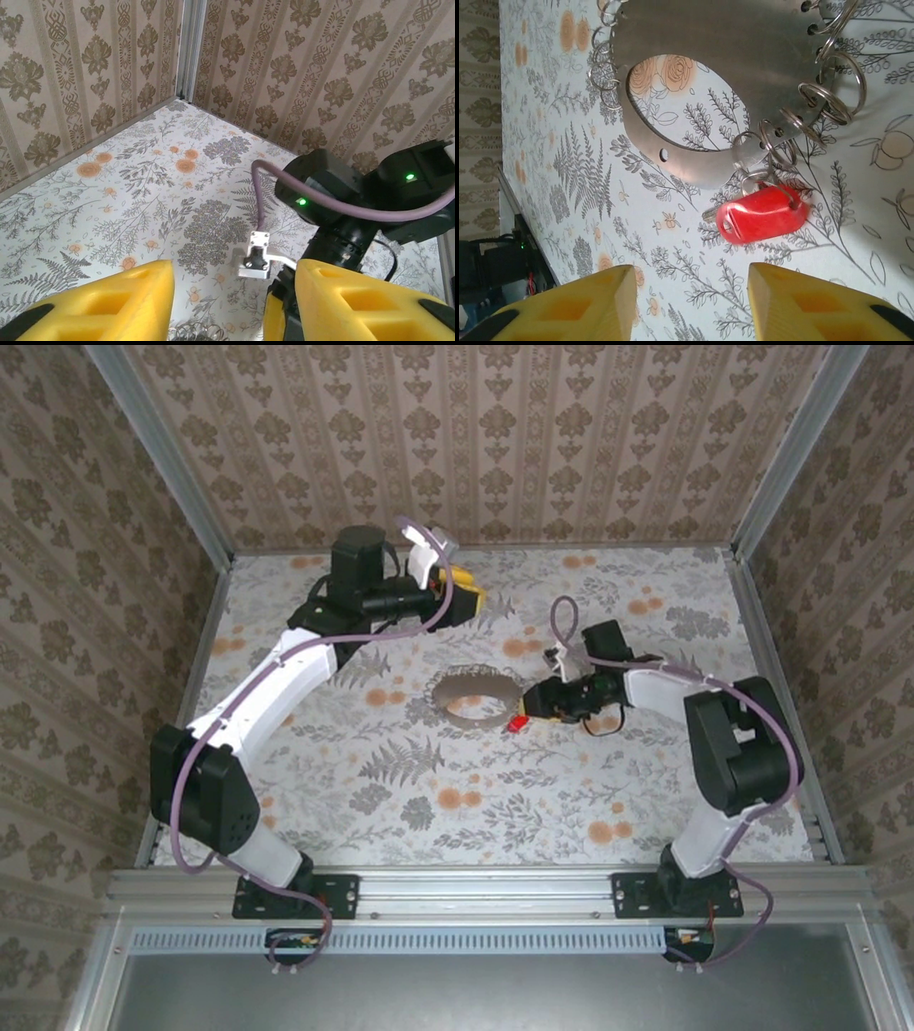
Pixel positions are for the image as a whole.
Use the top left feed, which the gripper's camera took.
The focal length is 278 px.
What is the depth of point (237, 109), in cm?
79.1
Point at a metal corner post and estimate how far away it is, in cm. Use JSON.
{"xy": [189, 46], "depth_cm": 72.7}
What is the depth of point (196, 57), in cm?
75.1
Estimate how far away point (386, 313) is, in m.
0.06
